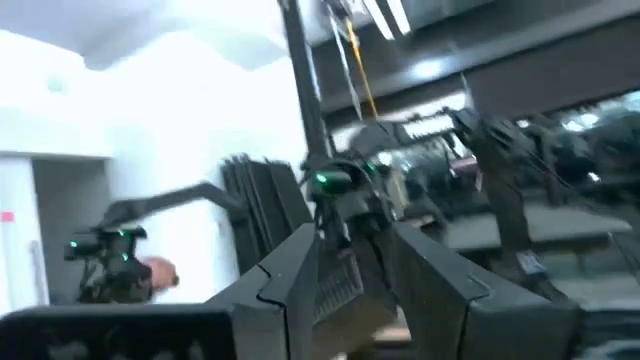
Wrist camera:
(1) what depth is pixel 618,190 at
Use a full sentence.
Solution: Along the camera's viewing axis, pixel 618,190 is 2.87 m out.
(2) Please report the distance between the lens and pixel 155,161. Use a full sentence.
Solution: Seen from the camera, pixel 155,161 lies at a depth of 3.13 m.
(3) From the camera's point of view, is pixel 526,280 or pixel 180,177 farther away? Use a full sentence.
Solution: Comparing pixel 526,280 and pixel 180,177, the more distant object is pixel 180,177.
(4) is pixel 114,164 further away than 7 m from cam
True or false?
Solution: False
